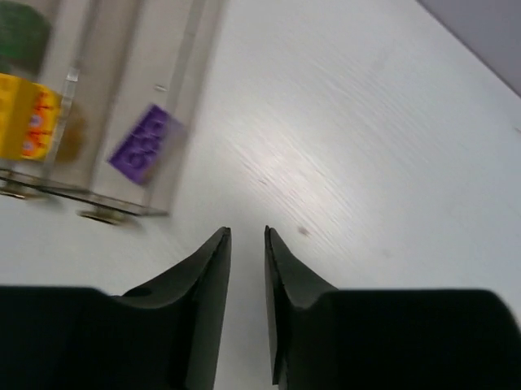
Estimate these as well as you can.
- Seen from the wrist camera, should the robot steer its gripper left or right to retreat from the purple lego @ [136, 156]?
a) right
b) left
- a
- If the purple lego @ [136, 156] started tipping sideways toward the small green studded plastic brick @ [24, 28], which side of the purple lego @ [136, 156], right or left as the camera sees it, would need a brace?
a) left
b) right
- a
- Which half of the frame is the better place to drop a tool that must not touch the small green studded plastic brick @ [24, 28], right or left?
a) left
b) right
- b
